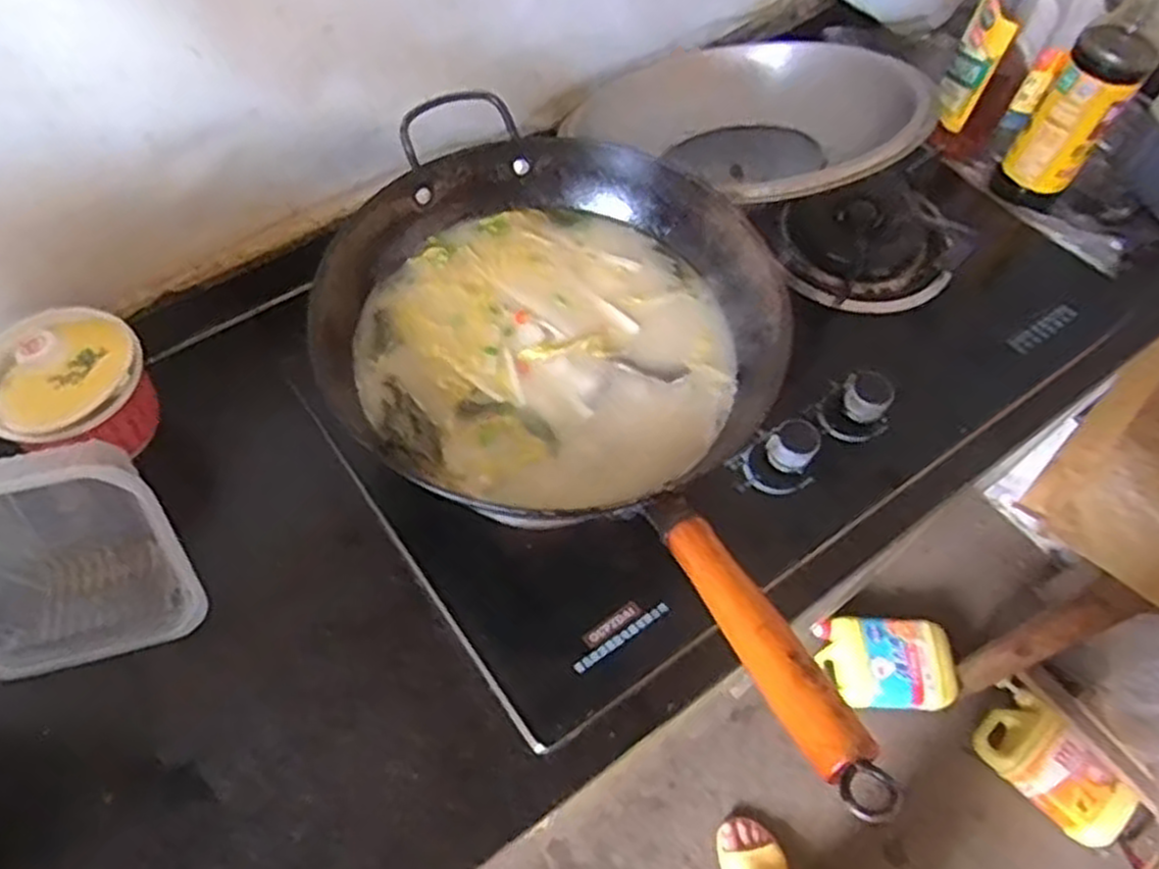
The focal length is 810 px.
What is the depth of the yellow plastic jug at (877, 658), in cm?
135.6
